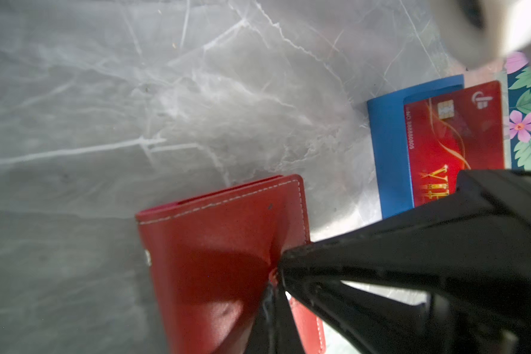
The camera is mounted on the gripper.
Which is closer, the red cover at <216, 239> or the red credit card at <453, 122>, to the gripper fingertips? red cover
